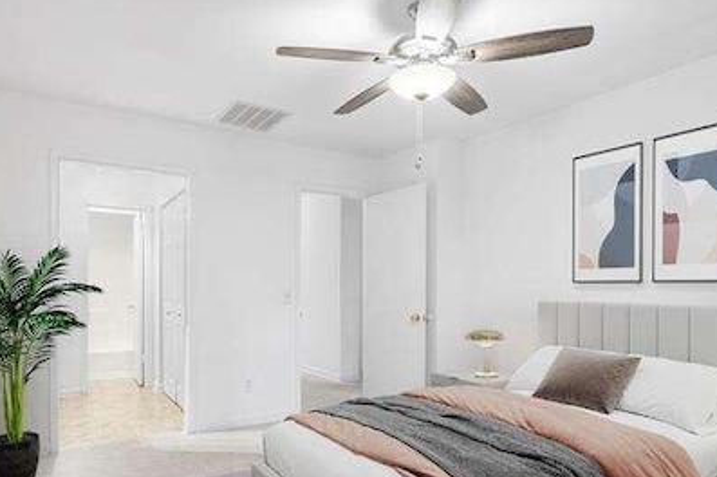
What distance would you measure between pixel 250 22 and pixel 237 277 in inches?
93.0

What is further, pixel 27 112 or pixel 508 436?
pixel 27 112

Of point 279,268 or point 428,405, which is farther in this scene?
point 279,268

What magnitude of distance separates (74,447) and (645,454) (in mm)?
3861

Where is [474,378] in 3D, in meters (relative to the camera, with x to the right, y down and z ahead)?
(0.89, 1.11, 3.99)

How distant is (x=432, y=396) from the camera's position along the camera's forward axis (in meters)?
3.00

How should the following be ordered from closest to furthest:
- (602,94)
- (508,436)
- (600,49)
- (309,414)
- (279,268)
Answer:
(508,436) < (309,414) < (600,49) < (602,94) < (279,268)

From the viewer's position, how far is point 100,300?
673cm

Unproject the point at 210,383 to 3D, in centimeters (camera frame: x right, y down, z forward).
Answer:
(-131, 128, 424)

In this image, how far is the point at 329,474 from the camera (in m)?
2.03

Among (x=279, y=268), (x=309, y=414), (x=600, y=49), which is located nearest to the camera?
(x=309, y=414)

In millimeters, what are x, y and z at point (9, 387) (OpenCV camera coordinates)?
(-2282, 971, 3024)

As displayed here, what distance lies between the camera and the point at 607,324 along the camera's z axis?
142 inches

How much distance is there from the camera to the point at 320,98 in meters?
3.87

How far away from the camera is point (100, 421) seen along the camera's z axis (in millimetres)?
4439

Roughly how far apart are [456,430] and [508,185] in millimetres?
2704

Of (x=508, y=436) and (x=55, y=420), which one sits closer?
(x=508, y=436)

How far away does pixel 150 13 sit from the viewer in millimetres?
2642

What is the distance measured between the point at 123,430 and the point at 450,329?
309 centimetres

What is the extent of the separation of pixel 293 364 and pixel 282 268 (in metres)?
0.93

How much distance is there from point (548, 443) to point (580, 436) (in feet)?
0.55

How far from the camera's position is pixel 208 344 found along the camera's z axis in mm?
4283

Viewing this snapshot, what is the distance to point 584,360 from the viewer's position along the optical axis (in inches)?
127
